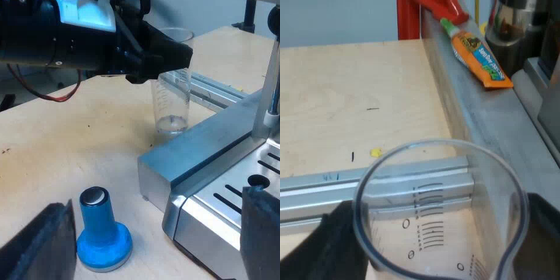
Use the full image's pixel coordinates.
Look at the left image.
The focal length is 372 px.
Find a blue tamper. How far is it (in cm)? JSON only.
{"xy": [102, 231], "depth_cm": 31.9}
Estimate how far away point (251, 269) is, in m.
0.11
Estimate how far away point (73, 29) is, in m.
0.31
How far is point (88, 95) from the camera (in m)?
0.59
